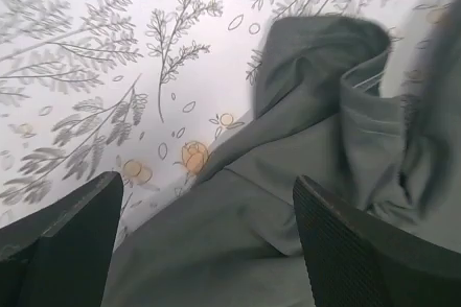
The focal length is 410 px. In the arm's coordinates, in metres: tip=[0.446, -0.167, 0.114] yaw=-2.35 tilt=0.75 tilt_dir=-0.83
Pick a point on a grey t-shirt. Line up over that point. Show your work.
Grey t-shirt: at (248, 276)
Spot straight below the gripper: (199, 142)
Offset right in the picture ≈ 0.031 m
Offset up in the picture ≈ -0.086 m
Picture right, in the arm's axes = (cos(yaw), sin(yaw)) = (cos(-2.35), sin(-2.35)) = (-0.703, -0.711)
Picture up, in the arm's axes = (-sin(yaw), cos(yaw)) = (0.711, -0.703)
Move = offset right · picture right + offset up · picture up = 0.031 · (-0.703, -0.711) + (-0.086) · (0.711, -0.703) = (-0.083, 0.038) m
New position = tip + move = (0.446, -0.167) + (-0.083, 0.038) = (0.363, -0.129) m
Length of the move = √((-0.083)² + 0.038²) = 0.091 m
Lined up already (within 0.02 m)? 0.091 ≥ 0.02, so no
